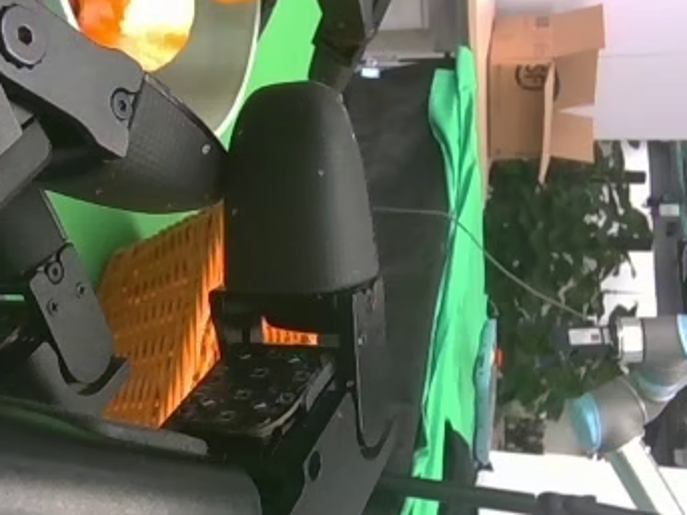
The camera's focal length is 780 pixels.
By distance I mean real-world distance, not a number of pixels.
(1) Measure how far pixel (623,161) and pixel (443,351) are from each other. Use a full sentence.
Solution: Measured in 3D, the distance from pixel (623,161) to pixel (443,351) is 3.89 m.
(2) how far away is pixel (541,465) from pixel (413,231)
Use a full sentence.
Solution: The direct distance between pixel (413,231) and pixel (541,465) works out to 1.08 m.
(3) camera to pixel (541,465) distance pls
Use a full sentence.
Solution: The estimated depth of pixel (541,465) from the camera is 2.01 m.
(4) What's farther from the viewpoint: pixel (443,351) or pixel (603,357)? Use a full sentence.
Solution: As for pixel (443,351) and pixel (603,357), the farther away is pixel (603,357).
(5) How far back from the lens is pixel (605,157)? Use a full sentence.
Solution: Along the camera's viewing axis, pixel (605,157) is 4.69 m out.
(6) Calculate the distance from pixel (613,43) to pixel (605,157). Use a full sentence.
Solution: Measured in 3D, the distance from pixel (613,43) to pixel (605,157) is 2.18 m.
(7) closer one? pixel (613,43) / pixel (413,231)
Use a full sentence.
Solution: Of pixel (413,231) and pixel (613,43), the one nearer the lens is pixel (413,231).
